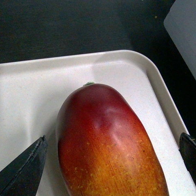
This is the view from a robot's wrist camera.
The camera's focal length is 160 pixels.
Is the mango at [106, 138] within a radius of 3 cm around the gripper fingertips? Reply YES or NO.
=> YES.
